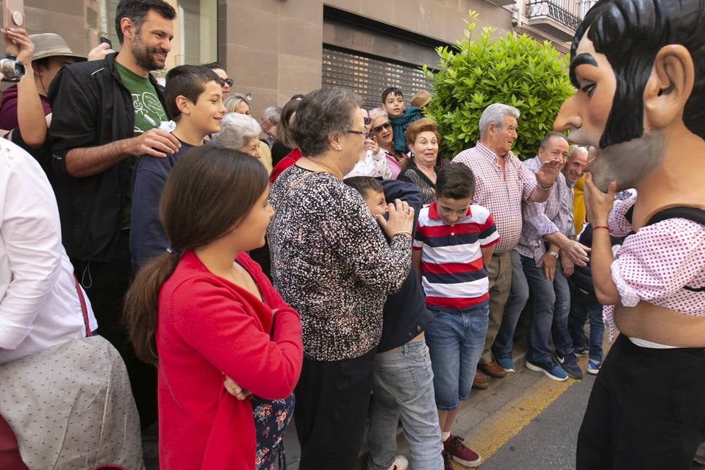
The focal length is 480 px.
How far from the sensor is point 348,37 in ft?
26.7

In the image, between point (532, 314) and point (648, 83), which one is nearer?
point (648, 83)

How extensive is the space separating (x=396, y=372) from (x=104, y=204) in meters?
1.69

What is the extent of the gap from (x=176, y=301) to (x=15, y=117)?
2277 mm

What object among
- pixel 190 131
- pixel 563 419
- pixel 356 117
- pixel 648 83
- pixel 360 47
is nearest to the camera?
pixel 648 83

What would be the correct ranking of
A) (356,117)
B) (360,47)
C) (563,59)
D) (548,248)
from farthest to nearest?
(360,47) → (563,59) → (548,248) → (356,117)

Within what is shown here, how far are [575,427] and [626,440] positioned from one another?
1868mm

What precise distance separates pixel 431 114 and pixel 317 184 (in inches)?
133

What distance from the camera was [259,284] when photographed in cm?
169

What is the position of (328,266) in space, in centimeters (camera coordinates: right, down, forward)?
(-8, 11, 181)

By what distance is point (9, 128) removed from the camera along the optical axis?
9.39 ft

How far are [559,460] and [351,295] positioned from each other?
6.10 ft

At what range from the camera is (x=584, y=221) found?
434cm

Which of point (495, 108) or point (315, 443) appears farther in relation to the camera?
point (495, 108)

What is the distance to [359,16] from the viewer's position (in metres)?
8.04

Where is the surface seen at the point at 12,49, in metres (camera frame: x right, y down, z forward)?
(-1.63, -0.90, 2.36)

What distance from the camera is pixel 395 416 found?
2547 millimetres

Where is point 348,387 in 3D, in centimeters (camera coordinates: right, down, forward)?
(-1, 61, 197)

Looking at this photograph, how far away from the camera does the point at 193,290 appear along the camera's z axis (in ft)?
4.35

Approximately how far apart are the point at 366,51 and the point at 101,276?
7.05 m

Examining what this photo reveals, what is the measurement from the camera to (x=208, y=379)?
1424 millimetres

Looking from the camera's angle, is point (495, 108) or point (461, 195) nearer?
point (461, 195)

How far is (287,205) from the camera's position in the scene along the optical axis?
1.84m
